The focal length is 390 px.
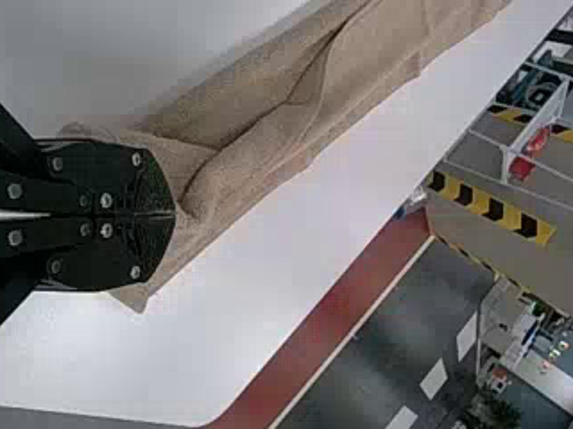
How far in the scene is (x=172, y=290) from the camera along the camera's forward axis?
1.259 ft

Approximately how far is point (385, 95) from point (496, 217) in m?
2.023

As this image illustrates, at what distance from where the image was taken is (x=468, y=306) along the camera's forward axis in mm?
5624

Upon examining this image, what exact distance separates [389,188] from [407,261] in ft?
8.773

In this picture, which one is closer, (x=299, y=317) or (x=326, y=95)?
(x=326, y=95)

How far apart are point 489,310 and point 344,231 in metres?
7.317

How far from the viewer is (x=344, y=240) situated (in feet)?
1.808

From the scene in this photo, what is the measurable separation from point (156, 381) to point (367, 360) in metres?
3.518

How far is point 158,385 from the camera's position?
43.9 centimetres

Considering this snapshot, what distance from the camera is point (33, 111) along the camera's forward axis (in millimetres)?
238

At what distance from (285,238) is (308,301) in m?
0.151

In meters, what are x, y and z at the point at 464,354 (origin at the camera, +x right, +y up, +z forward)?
(3.582, -2.829, 7.627)

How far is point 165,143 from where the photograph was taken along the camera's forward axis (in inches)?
11.15

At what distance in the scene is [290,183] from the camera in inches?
16.50

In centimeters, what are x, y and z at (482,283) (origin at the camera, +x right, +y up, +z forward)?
(288.2, -101.4, 556.6)

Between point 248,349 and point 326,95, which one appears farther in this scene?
point 248,349

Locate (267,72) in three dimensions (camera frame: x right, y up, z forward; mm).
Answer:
(-15, 116, 318)

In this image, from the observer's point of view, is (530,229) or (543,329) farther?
(543,329)

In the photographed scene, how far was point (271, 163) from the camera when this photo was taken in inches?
13.90

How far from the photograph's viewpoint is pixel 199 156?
1.008 ft

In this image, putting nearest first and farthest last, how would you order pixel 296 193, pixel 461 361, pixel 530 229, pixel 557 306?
pixel 296 193, pixel 530 229, pixel 557 306, pixel 461 361

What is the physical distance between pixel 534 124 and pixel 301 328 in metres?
1.736

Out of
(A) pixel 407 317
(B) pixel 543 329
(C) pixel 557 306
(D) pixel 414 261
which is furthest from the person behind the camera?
(B) pixel 543 329
